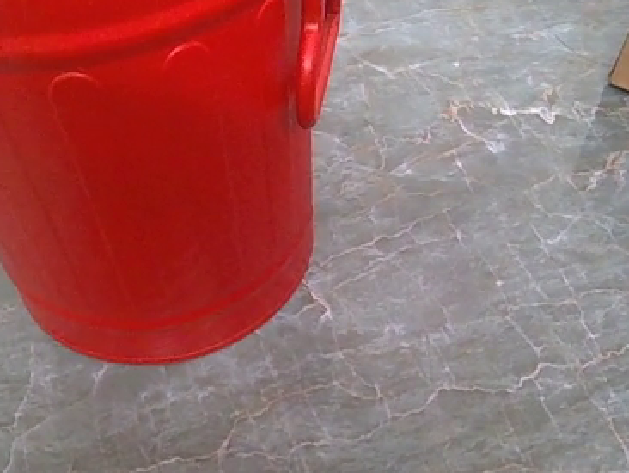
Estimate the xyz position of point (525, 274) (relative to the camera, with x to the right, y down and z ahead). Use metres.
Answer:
(0.060, 0.011, 0.196)

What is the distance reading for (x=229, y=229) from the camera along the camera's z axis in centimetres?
15.1

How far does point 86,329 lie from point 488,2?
21.3 centimetres

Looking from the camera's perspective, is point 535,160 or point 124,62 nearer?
point 124,62

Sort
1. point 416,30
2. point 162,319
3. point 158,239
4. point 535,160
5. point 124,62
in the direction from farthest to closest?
1. point 416,30
2. point 535,160
3. point 162,319
4. point 158,239
5. point 124,62

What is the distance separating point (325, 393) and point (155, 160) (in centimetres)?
7.8

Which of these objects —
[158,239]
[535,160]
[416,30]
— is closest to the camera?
[158,239]

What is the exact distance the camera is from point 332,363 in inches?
7.00

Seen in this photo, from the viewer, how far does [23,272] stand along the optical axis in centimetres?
15.9

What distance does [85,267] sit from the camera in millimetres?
147

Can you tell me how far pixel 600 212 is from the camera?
0.211 meters

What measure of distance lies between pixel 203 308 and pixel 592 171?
13.5cm

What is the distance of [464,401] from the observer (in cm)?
17.0

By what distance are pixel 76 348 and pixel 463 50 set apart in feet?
0.593

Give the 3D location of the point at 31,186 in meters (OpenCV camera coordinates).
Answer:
(-0.055, -0.010, 0.129)

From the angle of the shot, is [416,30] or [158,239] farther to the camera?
[416,30]

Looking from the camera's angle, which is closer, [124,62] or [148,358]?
[124,62]

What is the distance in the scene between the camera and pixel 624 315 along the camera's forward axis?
187 mm

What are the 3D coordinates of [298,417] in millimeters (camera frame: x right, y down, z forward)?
(-4, 45, 168)

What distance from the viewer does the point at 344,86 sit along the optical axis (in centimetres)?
25.4

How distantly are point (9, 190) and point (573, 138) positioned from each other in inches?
7.08

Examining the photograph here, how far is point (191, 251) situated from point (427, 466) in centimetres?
7.5

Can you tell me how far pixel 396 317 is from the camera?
0.187 meters
